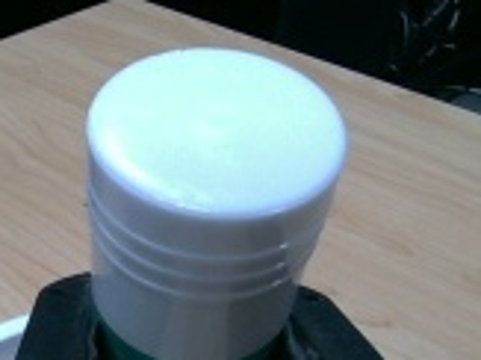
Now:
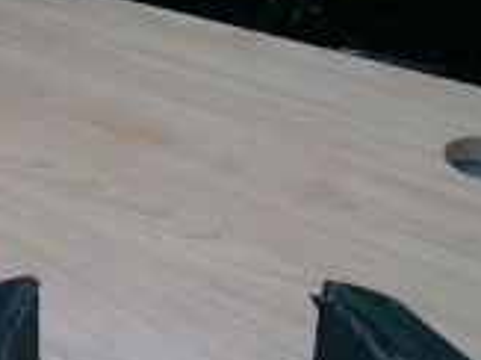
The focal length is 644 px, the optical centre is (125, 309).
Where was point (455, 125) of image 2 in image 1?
out of view
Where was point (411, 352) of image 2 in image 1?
on the gripper
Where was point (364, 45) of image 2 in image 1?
out of view
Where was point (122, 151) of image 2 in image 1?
hidden
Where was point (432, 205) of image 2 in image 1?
out of view
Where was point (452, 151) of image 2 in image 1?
out of view
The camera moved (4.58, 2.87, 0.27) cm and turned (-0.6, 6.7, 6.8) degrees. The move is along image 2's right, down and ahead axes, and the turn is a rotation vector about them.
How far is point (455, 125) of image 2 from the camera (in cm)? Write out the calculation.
In image 1: out of view, so can't triangulate
Depth ≈ 40.2 cm
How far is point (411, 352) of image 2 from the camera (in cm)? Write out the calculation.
In image 1: it moves with the camera, so can't triangulate
Depth ≈ 8.0 cm
